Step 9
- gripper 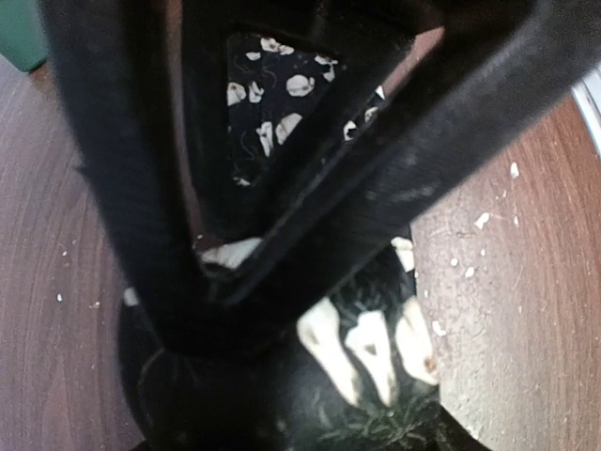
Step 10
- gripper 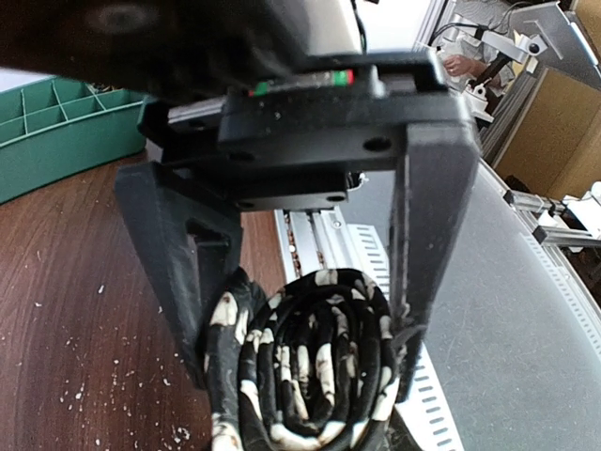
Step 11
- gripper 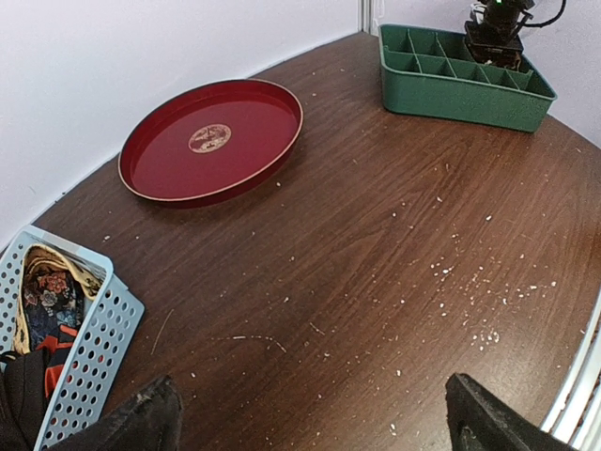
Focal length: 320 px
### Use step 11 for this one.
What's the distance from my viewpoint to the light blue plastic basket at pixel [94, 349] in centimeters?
The light blue plastic basket at pixel [94, 349] sits about 23.4 centimetres away.

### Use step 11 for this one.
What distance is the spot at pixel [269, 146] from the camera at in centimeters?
That's 44.2 centimetres.

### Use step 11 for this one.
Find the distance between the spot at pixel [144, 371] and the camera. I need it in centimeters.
Roughly 27.4 centimetres.

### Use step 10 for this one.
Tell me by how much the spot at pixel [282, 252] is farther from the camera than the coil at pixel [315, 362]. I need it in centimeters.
Around 25.6 centimetres deeper.

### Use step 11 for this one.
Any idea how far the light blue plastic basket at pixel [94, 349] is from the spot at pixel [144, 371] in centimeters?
They're about 6.1 centimetres apart.

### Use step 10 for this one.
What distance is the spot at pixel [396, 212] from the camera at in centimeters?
Maybe 7.6 centimetres.

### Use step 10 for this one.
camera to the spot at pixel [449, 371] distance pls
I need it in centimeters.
27.2 centimetres from the camera.

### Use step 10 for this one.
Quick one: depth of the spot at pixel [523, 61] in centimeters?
Approximately 51.9 centimetres.

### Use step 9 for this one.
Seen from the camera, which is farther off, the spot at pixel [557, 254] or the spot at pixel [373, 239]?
The spot at pixel [557, 254] is the more distant one.

